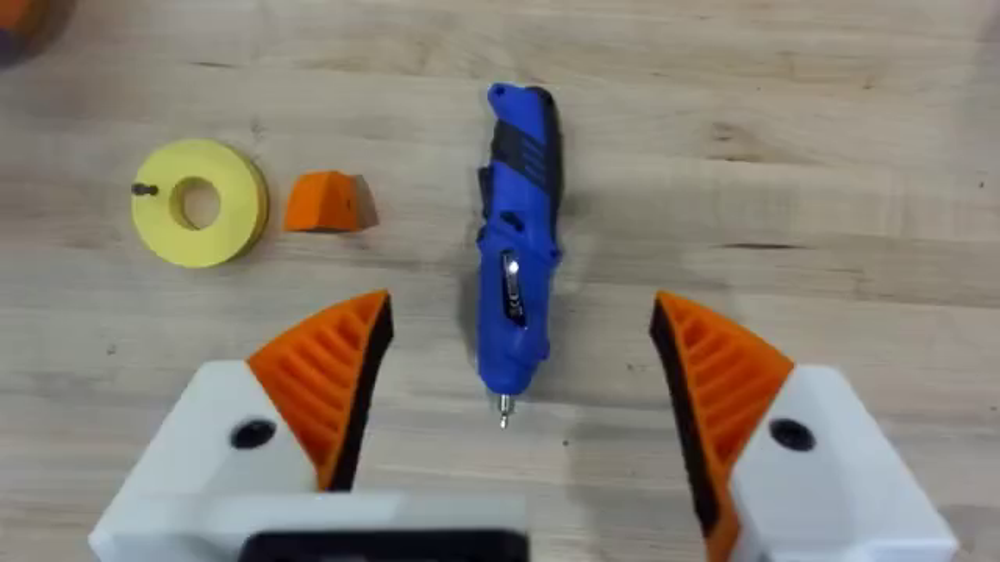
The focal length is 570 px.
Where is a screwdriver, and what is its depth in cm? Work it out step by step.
Location: (519, 256)
Edges: (515, 397), (522, 88)
Apparent span = √((522 - 515)² + (397 - 88)²) = 309 px
True span ≈ 20.5 cm
Distance = focal length × true span / apparent span = 570 × 20.5 / 309 = 37.8 cm
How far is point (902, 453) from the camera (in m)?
0.42
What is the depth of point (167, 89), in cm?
41.2
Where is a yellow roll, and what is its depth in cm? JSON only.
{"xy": [199, 203], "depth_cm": 41.2}
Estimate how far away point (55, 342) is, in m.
0.42
